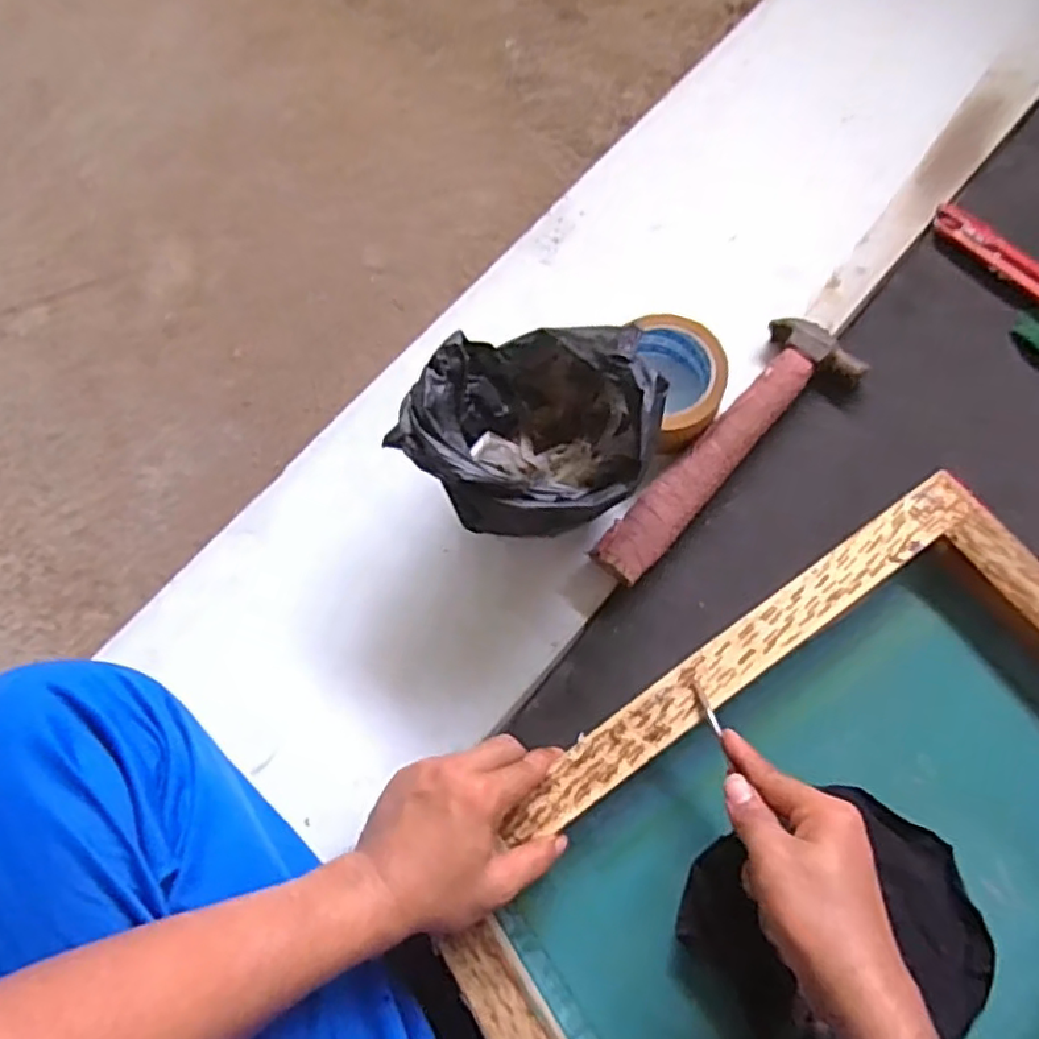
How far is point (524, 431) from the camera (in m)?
0.501
